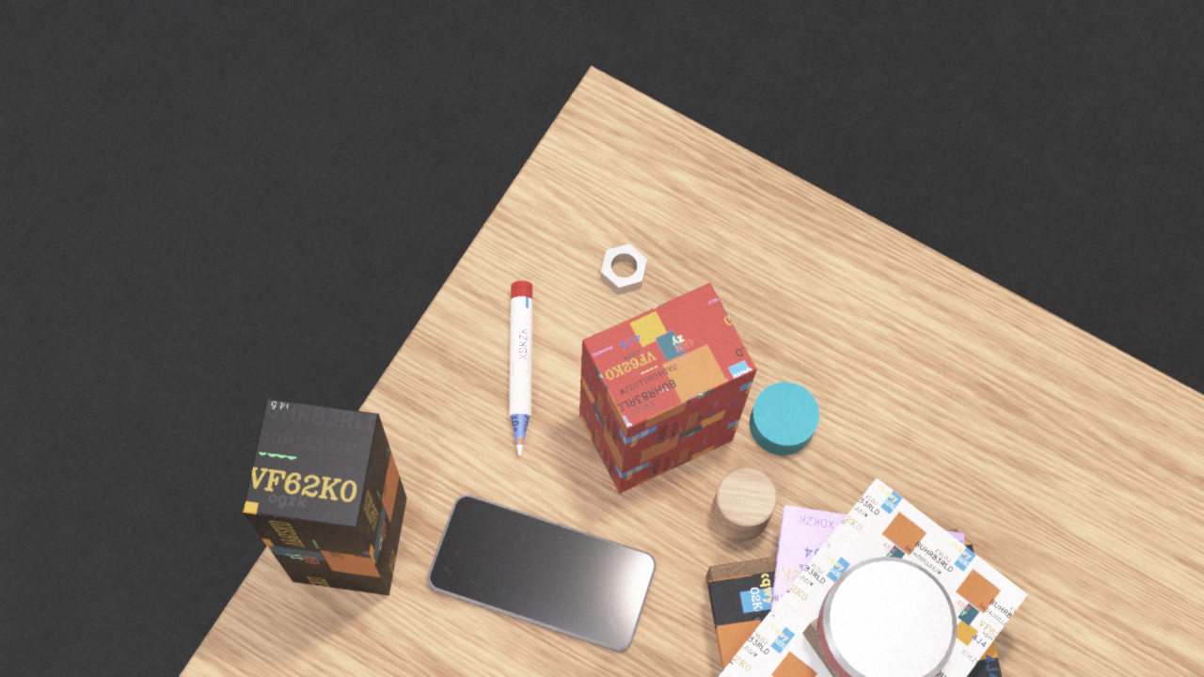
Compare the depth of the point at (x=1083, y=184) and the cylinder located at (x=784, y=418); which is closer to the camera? cylinder located at (x=784, y=418)
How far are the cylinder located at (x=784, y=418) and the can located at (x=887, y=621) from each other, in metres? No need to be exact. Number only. 0.2
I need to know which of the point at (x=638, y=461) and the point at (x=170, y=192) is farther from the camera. point at (x=170, y=192)
